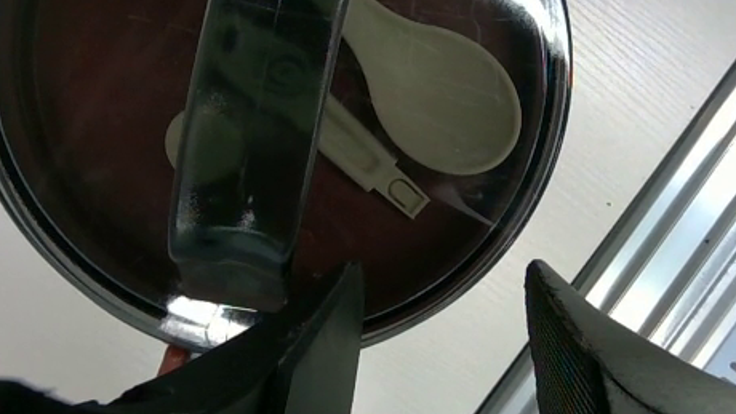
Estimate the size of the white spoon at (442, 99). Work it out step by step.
True size ≈ 4.5 cm
Opposite edges: (359, 60), (517, 135)
Apparent size = sqrt((517 - 359)^2 + (135 - 60)^2) = 175 px
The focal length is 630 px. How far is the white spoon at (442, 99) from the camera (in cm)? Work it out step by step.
Distance = focal length * true size / apparent size = 630 * 4.5 / 175 = 16.2 cm
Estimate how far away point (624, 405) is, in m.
0.069
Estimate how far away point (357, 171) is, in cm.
16.5
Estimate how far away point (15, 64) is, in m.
0.142
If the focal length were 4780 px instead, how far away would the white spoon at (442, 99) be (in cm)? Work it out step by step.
Distance = focal length * true size / apparent size = 4780 * 4.5 / 175 = 122.9 cm
